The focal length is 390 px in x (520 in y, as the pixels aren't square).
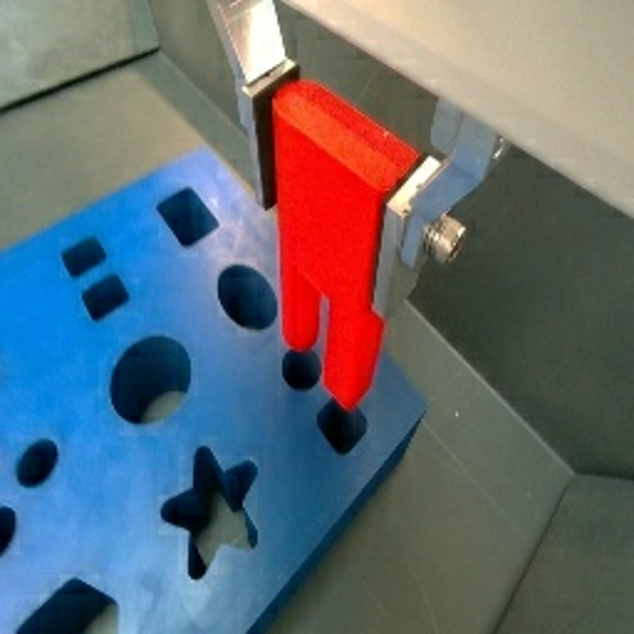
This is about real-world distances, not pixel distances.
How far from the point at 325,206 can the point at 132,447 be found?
0.447 ft

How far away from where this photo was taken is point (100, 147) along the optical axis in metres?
0.378

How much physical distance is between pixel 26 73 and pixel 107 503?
0.394m

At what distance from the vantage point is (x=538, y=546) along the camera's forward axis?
231 mm

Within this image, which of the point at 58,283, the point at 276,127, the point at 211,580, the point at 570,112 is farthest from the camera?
the point at 58,283

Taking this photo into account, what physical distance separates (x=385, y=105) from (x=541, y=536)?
24.0 cm

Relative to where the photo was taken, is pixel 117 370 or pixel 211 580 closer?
pixel 211 580

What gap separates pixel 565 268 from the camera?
0.753 feet

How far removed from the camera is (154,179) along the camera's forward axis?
284 millimetres

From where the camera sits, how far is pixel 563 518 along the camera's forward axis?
0.229 metres

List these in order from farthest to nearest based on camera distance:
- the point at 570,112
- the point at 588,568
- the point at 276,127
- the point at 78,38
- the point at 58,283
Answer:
the point at 78,38
the point at 58,283
the point at 588,568
the point at 276,127
the point at 570,112

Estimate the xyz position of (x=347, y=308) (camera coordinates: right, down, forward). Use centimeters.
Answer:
(1.4, -0.2, 14.3)

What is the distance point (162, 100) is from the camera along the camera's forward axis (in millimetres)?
424

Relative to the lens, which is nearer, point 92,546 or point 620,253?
point 92,546

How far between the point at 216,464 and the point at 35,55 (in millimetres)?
413

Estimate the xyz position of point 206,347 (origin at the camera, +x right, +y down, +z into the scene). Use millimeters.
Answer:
(-59, 13, 221)

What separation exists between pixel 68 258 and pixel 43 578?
0.149 meters

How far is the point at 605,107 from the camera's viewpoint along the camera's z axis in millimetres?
60

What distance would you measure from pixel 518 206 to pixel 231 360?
189 millimetres

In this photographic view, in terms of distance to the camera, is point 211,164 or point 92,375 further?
point 211,164

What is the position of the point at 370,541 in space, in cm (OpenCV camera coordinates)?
(3.5, 9.9, 22.6)

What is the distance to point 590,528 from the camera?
21.5 cm

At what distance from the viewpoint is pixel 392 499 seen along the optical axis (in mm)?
238
